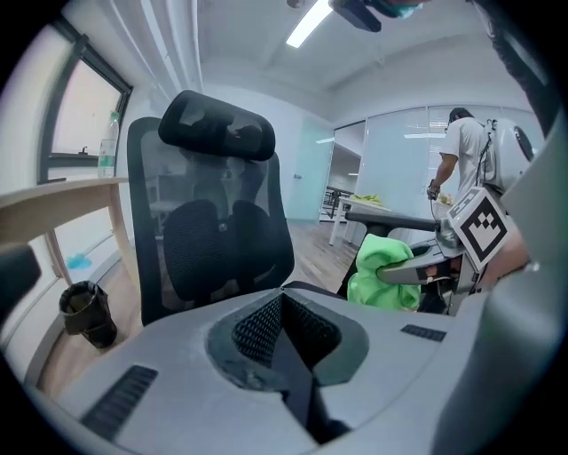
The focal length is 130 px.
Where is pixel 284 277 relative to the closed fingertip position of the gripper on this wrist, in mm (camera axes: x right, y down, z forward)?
(-3, 154, 391)

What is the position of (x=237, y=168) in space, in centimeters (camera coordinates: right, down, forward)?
(-14.5, -17.7, 39.4)

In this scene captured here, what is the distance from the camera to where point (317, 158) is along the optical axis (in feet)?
10.162

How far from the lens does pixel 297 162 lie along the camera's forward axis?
2.932m

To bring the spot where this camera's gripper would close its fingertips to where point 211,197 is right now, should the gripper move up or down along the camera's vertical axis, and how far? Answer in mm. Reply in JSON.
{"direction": "up", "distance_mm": 123}

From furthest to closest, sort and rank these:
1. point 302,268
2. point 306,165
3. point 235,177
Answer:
point 306,165 → point 302,268 → point 235,177

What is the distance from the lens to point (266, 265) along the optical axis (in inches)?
16.95

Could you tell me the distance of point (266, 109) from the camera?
7.617 ft

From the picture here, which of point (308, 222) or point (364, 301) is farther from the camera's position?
point (308, 222)

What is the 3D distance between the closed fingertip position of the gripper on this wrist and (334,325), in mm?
56

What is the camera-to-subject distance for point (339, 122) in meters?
2.779

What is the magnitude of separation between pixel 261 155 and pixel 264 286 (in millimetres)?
465

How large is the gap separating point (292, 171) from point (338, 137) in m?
1.726

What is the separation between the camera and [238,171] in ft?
1.294

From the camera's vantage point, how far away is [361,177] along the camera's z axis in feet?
7.733

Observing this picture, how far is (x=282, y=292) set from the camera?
9.7cm

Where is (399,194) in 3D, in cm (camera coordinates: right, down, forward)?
(182.3, -47.5, 168.3)

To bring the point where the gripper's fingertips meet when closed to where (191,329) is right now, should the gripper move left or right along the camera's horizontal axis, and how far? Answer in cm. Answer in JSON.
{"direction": "left", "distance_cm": 5.4}

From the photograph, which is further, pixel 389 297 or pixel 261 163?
pixel 261 163

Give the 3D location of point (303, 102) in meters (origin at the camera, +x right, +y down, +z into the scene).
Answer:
(0.494, -2.907, 2.523)

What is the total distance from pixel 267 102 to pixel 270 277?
3347 mm

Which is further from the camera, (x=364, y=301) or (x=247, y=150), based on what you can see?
(x=247, y=150)

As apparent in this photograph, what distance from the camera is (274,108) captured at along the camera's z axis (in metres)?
2.371

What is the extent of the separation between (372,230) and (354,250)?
6.657 ft

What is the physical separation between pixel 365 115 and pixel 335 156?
4.523ft

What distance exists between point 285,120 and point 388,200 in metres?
2.639

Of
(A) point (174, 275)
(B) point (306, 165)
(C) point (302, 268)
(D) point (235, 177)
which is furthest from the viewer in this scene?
(B) point (306, 165)
